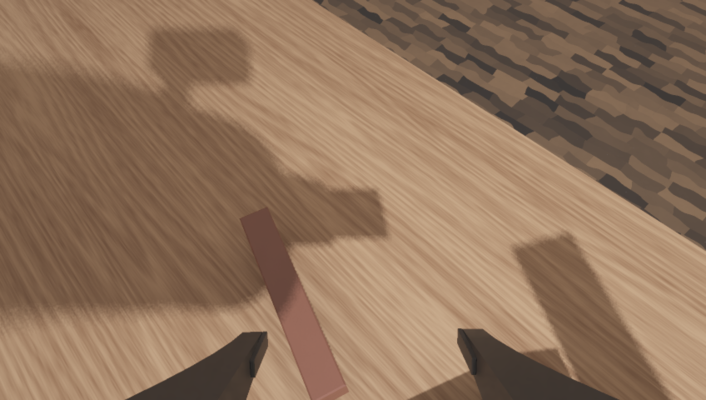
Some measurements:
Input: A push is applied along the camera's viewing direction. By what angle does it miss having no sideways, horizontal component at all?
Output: 31°
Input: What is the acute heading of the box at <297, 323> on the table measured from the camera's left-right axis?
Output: 64°
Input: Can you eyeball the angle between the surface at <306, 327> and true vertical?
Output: 90°
